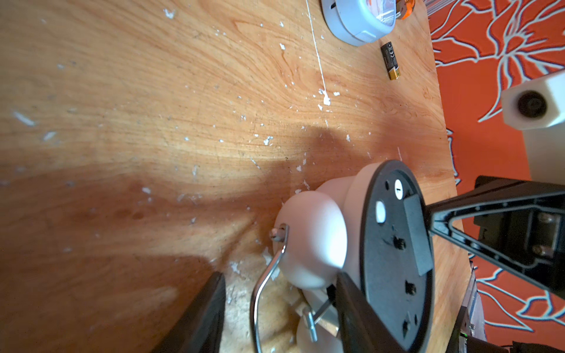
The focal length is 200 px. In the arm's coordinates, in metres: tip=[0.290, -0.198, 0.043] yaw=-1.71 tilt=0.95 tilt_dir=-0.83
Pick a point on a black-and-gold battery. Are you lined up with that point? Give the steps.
Black-and-gold battery: pixel (387, 49)
Spot straight below the gripper: (255, 271)
Offset right in the picture ~ 0.205 m
Offset up in the picture ~ 0.251 m
Picture right, in the arm's axes = (cos(yaw), sin(yaw)) = (cos(-1.71), sin(-1.71)) = (-0.139, -0.990)
Picture up, in the arm's axes = (-sin(yaw), cos(yaw)) = (0.990, -0.139)
Move = offset right * picture right + offset up * picture up = 0.205 * (-0.139, -0.990) + 0.251 * (0.990, -0.139) = (0.220, -0.238) m
New position = tip + move = (0.290, -0.198) + (0.220, -0.238) = (0.510, -0.436) m
Length of the move = sqrt(0.220**2 + (-0.238)**2) = 0.324 m
Lined up (within 0.02 m)? 0.324 >= 0.02, so no
